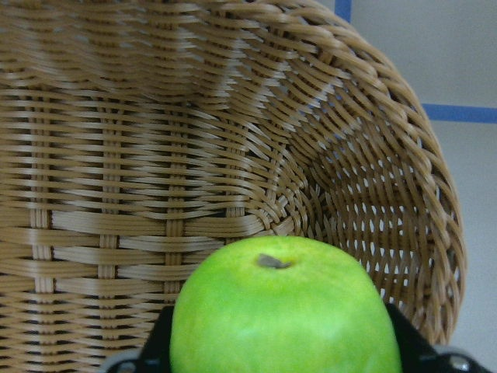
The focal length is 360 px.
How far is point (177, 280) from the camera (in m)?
0.20
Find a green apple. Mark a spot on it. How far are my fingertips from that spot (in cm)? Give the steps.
Where the fingertips would meet: pixel (276, 316), depth ~ 16.0 cm
Green apple: pixel (273, 303), depth ~ 12.5 cm
Forward = object depth - fingertip depth = 12.5 - 16.0 = -3.5 cm
Right of the fingertips ~ -0.4 cm
Down from the fingertips ~ -1.7 cm
Total distance = sqrt(forward**2 + right**2 + down**2) = sqrt((-3.5)**2 + (-0.4)**2 + (-1.7)**2) = 3.9 cm
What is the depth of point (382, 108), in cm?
15.8
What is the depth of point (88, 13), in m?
0.14
